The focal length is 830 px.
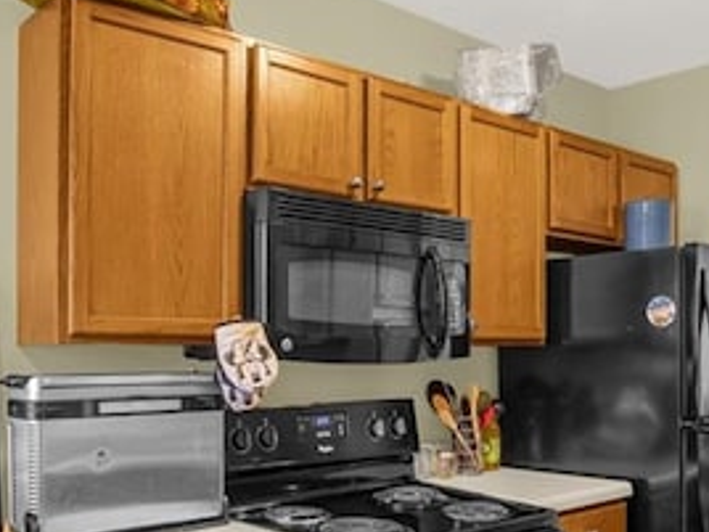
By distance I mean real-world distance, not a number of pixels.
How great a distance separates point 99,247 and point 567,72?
247cm

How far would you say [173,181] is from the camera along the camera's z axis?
2.11m

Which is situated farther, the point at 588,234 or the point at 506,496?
the point at 588,234

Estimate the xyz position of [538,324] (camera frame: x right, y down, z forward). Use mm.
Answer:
(655, 214, 2922)

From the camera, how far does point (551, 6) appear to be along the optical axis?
307 cm

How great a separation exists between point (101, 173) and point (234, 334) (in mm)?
497

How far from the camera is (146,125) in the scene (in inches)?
81.7

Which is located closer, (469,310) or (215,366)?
(215,366)

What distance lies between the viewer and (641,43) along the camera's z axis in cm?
341

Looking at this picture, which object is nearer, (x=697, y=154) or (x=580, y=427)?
(x=580, y=427)

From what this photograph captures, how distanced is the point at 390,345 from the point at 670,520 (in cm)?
110

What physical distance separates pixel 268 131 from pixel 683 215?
7.12 ft

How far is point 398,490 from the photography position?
2.51 meters

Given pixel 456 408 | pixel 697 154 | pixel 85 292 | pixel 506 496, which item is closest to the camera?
pixel 85 292

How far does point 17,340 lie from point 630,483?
6.38 ft

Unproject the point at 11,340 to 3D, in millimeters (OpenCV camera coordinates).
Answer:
(-872, 195, 2121)

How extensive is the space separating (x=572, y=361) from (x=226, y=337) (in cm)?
138

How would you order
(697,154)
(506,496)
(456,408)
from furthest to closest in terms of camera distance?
(697,154)
(456,408)
(506,496)

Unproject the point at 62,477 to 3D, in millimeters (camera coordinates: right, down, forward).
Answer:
(-664, 485, 1855)

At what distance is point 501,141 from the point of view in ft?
9.54

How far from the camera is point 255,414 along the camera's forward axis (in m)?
2.37

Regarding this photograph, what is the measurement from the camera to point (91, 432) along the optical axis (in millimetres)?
1899

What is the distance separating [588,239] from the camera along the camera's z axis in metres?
3.24
